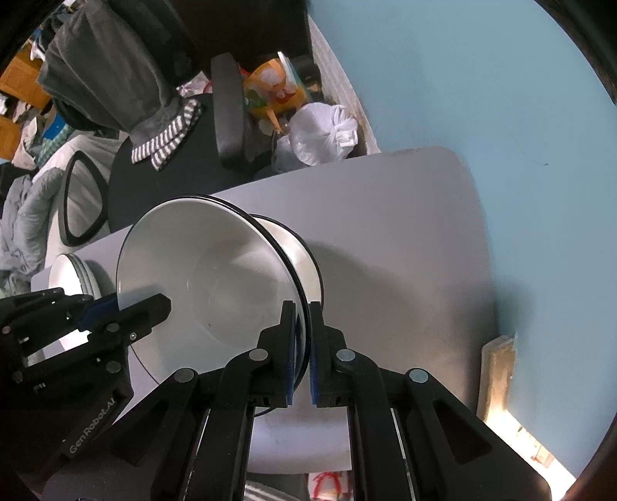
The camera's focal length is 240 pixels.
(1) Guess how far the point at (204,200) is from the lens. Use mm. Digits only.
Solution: 97
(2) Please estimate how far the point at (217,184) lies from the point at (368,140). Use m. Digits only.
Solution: 0.396
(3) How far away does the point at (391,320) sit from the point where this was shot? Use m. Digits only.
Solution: 0.217
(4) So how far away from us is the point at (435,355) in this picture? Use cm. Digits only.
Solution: 20.8
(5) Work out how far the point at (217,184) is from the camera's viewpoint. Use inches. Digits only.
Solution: 19.3
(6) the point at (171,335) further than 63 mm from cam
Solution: Yes
